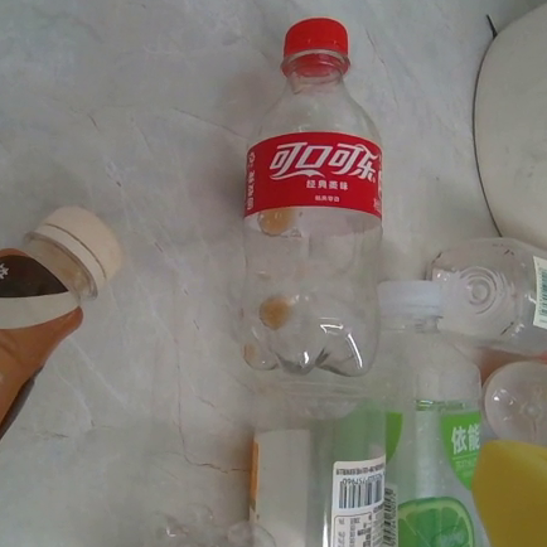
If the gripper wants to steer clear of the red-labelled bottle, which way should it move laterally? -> Left
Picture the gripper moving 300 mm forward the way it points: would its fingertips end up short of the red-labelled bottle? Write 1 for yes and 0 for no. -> 0
